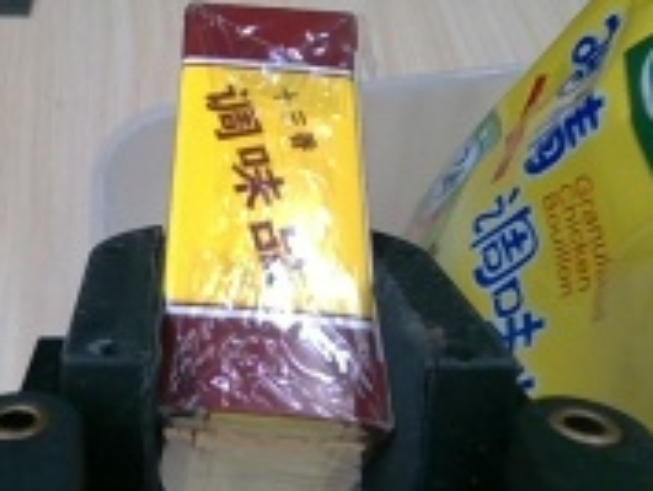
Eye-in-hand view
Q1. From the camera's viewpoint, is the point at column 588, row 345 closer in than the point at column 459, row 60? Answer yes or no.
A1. Yes.

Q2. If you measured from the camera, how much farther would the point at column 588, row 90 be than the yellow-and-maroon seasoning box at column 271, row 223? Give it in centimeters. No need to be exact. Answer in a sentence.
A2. The extra depth of the point at column 588, row 90 over the yellow-and-maroon seasoning box at column 271, row 223 is 7 cm.

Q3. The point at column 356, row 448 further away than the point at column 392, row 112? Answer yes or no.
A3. No.

